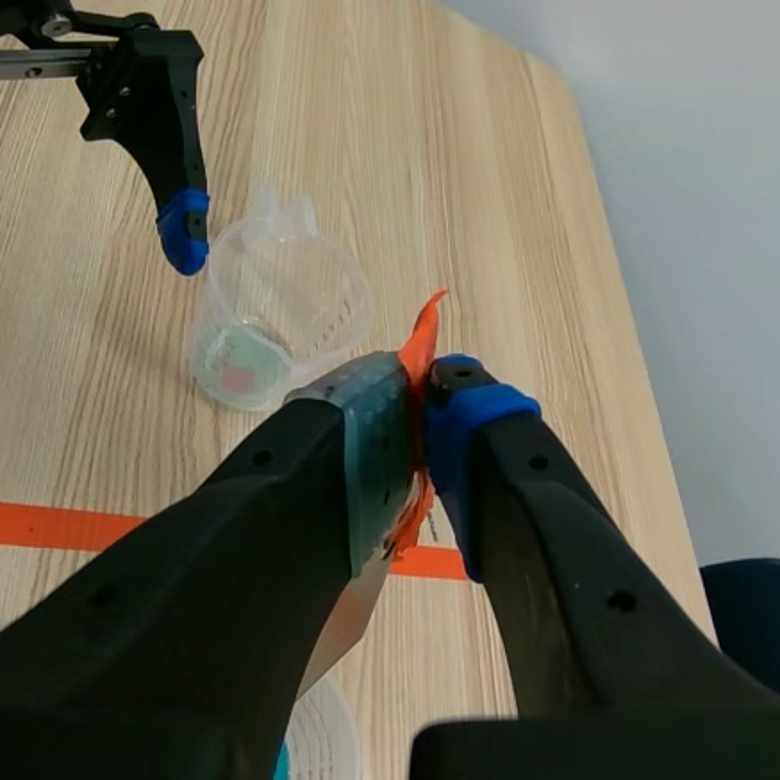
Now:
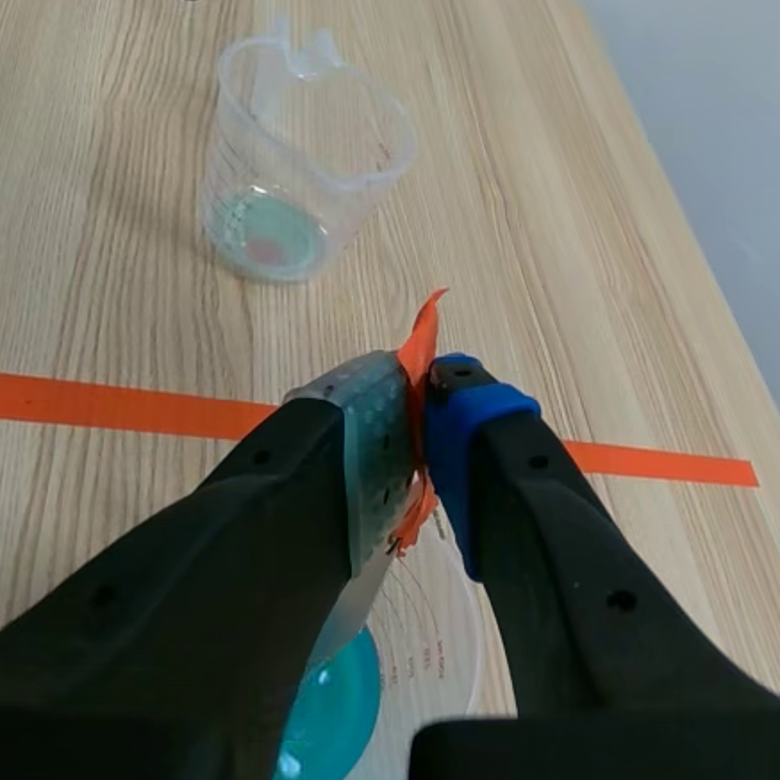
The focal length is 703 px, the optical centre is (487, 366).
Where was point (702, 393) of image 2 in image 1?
[615, 501]
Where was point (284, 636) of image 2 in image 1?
on the gripper
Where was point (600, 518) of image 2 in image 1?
on the gripper
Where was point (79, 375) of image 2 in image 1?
[73, 503]
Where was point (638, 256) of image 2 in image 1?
[579, 364]
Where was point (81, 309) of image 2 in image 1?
[79, 442]
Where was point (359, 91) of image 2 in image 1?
[329, 257]
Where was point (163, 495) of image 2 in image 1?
hidden
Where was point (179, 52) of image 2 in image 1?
hidden
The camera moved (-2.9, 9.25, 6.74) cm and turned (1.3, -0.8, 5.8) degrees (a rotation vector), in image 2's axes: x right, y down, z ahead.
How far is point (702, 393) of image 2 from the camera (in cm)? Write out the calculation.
In image 1: (615, 501)
Lens distortion: small
With the camera's turn undone = (615, 501) rotated by (-1.3, 0.8, -5.8) degrees = (640, 504)
Disparity in y = 504 − 393 = 111 px
Pixels from centre = 504 − 366 = 138 px
Depth = (focal length × move down − pixels from centre × move ahead) ÷ disparity = (703 × 9.25 − 138 × 6.74) ÷ 111 = (6502.75 − 930.12) ÷ 111 = 5572.63 ÷ 111 = 50.2 cm
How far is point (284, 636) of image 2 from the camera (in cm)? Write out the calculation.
In image 1: it moves with the camera, so can't triangulate
Estimated depth ≈ 8.6 cm
